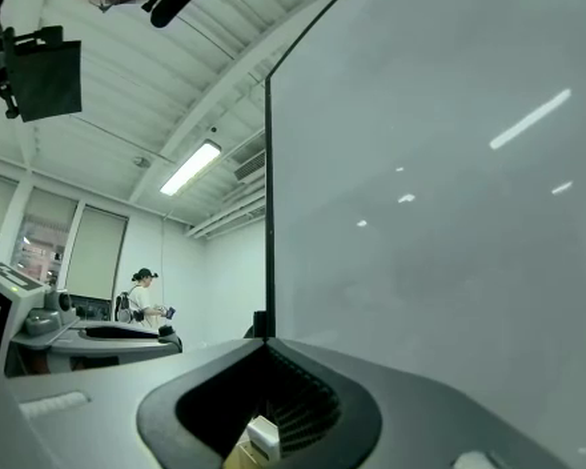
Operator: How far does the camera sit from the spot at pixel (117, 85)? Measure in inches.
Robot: About 45 inches
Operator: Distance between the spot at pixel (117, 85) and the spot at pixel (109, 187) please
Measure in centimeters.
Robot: About 188 centimeters
